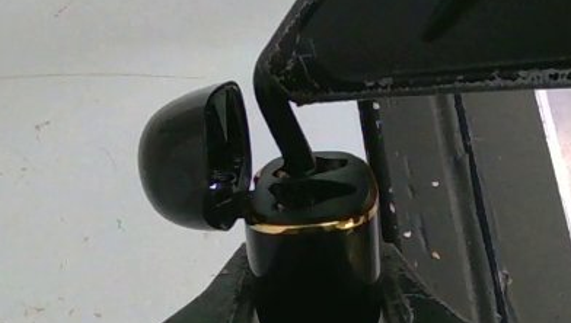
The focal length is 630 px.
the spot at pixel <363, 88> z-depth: 119 mm
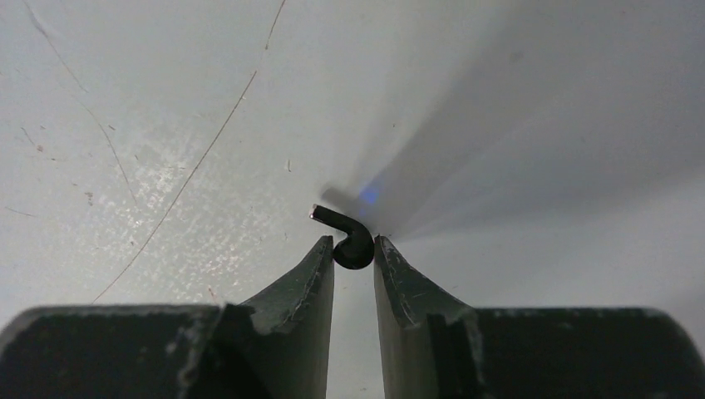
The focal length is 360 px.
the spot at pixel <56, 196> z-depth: 159 mm
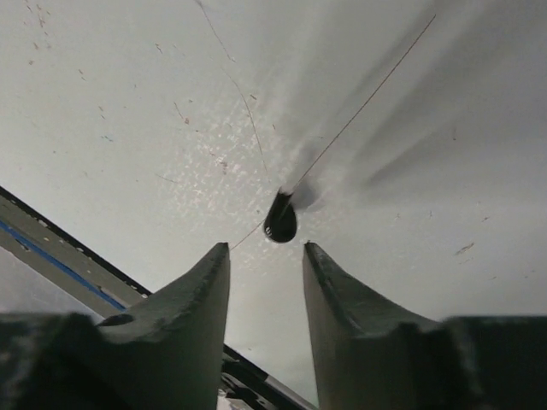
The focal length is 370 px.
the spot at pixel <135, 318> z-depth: 72 mm
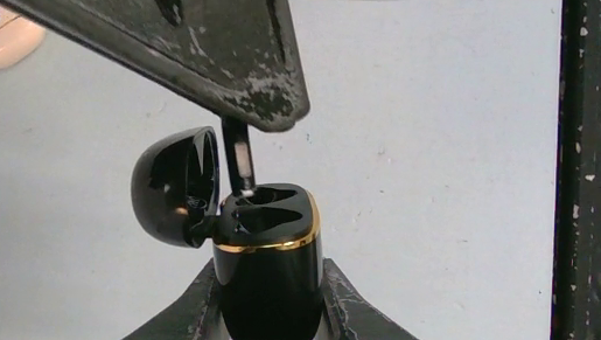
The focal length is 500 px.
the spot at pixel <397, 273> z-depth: 301 mm
